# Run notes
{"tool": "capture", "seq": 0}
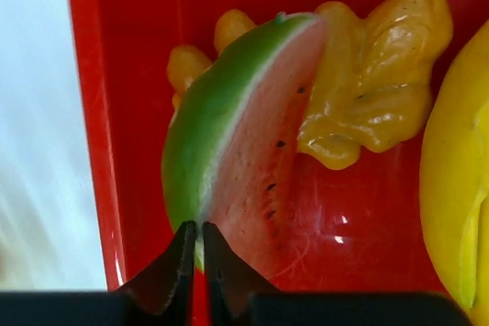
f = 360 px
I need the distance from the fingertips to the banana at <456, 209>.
9.6cm
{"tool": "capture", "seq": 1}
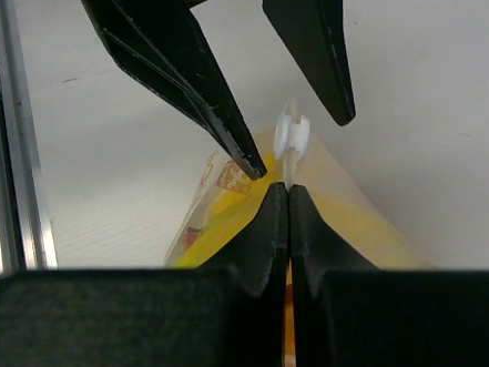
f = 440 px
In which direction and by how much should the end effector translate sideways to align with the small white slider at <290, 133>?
0.1cm right
